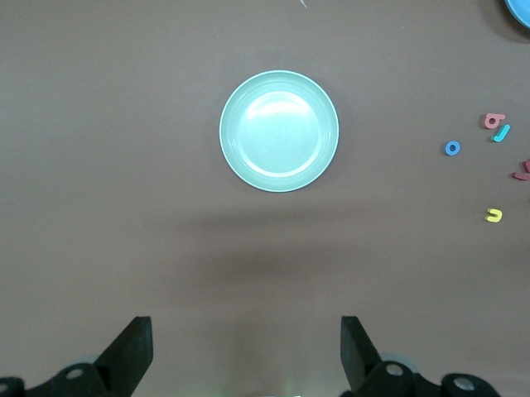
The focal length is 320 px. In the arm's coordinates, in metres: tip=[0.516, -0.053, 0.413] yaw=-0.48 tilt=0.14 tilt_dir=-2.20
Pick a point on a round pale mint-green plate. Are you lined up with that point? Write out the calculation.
Round pale mint-green plate: pixel (278, 128)
Going straight down, the gripper lands at: (266, 185)
Offset right in the picture ≈ 0.022 m
Offset up in the picture ≈ 0.096 m
Picture right, in the arm's axes = (cos(yaw), sin(yaw)) = (cos(-0.48), sin(-0.48)) = (0.887, -0.462)
Picture up, in the arm's axes = (-sin(yaw), cos(yaw)) = (0.462, 0.887)
Move = offset right × picture right + offset up × picture up = 0.022 × (0.887, -0.462) + 0.096 × (0.462, 0.887) = (0.064, 0.075) m
New position = tip + move = (0.516, -0.053) + (0.064, 0.075) = (0.580, 0.022) m
Length of the move = √(0.064² + 0.075²) = 0.099 m
Lined up (within 0.02 m)? 0.099 ≥ 0.02, so no
